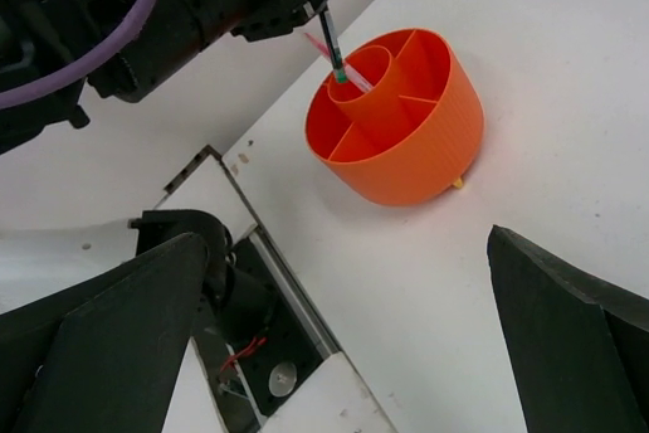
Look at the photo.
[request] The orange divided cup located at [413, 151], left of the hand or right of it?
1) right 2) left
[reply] 1
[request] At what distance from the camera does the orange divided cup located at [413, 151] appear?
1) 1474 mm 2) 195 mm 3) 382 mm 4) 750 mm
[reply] 3
